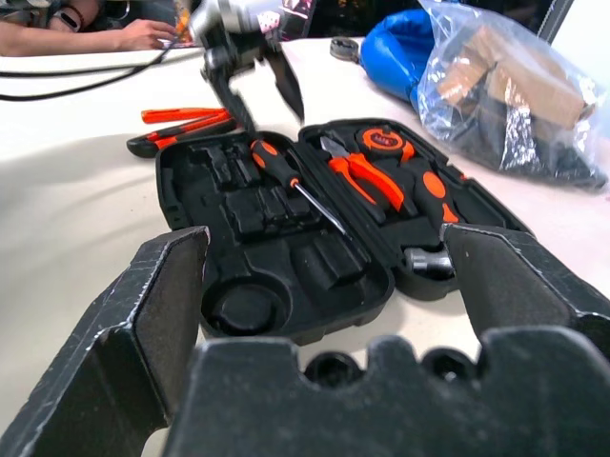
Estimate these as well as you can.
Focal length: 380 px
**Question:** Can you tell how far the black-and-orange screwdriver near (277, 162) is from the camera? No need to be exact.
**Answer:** From the lens, the black-and-orange screwdriver near (277, 162) is about 355 mm away.

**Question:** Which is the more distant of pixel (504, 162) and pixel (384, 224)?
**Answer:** Of pixel (504, 162) and pixel (384, 224), the one with the larger depth is pixel (504, 162).

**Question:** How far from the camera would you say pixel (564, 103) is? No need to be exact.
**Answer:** The depth at pixel (564, 103) is 429 mm.

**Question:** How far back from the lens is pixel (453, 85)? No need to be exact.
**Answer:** Pixel (453, 85) sits 429 mm from the camera.

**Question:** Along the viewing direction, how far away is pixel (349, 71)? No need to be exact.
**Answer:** Pixel (349, 71) is at a depth of 665 mm.

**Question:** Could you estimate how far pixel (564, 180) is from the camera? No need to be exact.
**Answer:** The camera is separated from pixel (564, 180) by 439 mm.

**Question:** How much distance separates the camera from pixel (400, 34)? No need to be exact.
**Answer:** The camera sees pixel (400, 34) at a depth of 551 mm.

